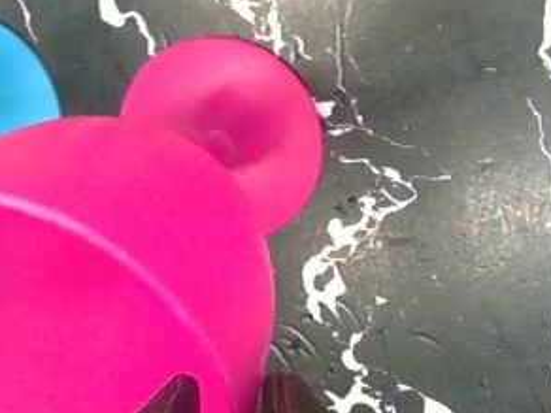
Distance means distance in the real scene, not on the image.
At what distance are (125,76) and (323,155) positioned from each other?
0.077 meters

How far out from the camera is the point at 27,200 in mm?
112

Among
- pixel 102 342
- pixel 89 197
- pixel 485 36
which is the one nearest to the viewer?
pixel 89 197

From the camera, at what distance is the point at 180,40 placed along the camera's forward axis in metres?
0.268

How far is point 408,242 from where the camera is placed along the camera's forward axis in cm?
27.4

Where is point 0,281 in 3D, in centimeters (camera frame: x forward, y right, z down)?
(18.1, -6.8, 1.9)

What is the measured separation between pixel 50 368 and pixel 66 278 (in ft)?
0.082

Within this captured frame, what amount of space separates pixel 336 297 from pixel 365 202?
3.9cm

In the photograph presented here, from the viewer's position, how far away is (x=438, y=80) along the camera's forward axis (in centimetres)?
25.7

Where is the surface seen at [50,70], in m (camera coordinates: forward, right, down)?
(0.279, -0.083, -0.049)

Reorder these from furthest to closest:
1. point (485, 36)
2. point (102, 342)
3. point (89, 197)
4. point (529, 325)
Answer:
point (529, 325), point (485, 36), point (102, 342), point (89, 197)

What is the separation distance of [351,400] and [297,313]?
1.72 inches

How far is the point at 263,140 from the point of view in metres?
0.266

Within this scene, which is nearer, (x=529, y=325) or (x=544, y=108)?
(x=544, y=108)

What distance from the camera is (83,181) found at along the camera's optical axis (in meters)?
0.122

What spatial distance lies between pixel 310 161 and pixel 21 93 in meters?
0.109

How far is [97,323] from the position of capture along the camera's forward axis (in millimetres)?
197

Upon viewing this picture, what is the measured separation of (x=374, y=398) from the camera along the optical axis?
0.964 feet

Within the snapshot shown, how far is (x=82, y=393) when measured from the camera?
0.188 meters

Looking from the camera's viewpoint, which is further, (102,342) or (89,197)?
(102,342)

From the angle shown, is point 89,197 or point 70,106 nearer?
point 89,197

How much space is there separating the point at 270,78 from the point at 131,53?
2.04 inches

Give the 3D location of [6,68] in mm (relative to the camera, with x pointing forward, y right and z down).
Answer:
(278, -98, -50)
